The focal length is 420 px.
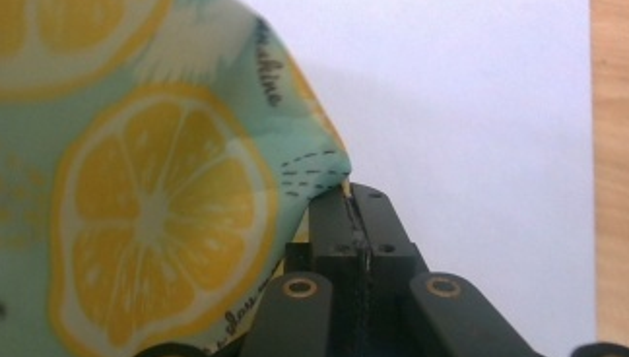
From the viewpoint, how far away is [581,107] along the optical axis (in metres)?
0.202

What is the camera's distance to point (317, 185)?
0.123m

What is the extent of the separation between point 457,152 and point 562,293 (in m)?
0.069

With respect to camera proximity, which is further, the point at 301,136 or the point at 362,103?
the point at 362,103

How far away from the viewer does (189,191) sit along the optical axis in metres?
0.135

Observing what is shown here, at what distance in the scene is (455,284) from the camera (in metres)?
0.073

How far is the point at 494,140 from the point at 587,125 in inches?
1.91

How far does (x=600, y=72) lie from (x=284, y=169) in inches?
8.12

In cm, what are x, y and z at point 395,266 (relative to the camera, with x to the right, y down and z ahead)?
(1.5, 1.7, 7.9)

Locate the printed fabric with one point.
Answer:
(150, 204)

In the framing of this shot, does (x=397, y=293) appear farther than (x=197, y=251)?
No

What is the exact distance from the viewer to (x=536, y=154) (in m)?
0.186

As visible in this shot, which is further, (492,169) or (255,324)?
(492,169)

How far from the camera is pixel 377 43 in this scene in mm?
212

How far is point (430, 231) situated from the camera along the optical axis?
16.7 cm

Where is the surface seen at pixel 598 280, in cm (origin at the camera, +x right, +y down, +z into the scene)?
(11.8, 4.2, 17.3)

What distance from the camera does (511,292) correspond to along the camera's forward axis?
0.516 ft

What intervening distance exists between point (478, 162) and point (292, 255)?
12.0 centimetres
